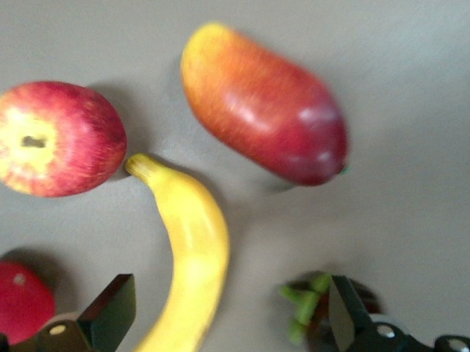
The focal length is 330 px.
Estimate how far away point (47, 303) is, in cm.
22.9
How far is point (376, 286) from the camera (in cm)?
25.4
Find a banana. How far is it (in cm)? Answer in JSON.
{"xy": [192, 276], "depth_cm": 21.3}
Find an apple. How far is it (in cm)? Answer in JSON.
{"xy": [50, 139], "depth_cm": 17.7}
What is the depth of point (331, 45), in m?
0.230
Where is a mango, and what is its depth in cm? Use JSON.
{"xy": [263, 105], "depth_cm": 18.1}
